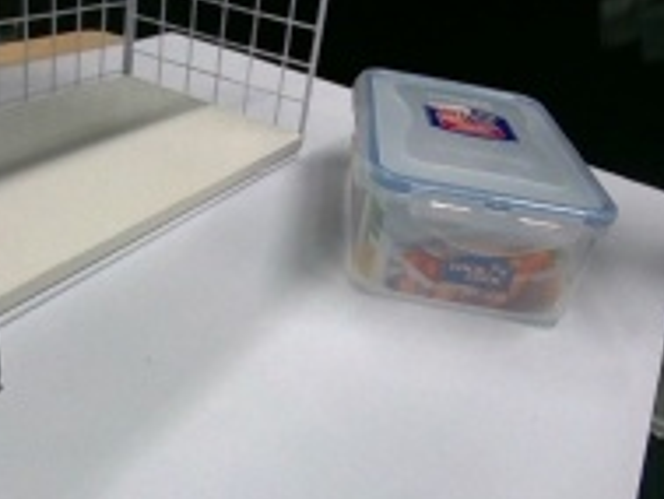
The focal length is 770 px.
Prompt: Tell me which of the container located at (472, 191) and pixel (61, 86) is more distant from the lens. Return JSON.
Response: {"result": "pixel (61, 86)"}

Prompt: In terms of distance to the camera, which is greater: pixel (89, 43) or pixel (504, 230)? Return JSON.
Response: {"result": "pixel (89, 43)"}

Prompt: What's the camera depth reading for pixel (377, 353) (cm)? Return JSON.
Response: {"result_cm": 34.5}

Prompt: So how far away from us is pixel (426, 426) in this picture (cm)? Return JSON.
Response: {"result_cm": 30.7}

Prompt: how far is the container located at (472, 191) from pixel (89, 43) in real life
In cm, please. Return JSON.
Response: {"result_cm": 43.0}

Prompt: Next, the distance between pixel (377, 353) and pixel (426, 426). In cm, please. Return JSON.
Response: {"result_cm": 4.8}

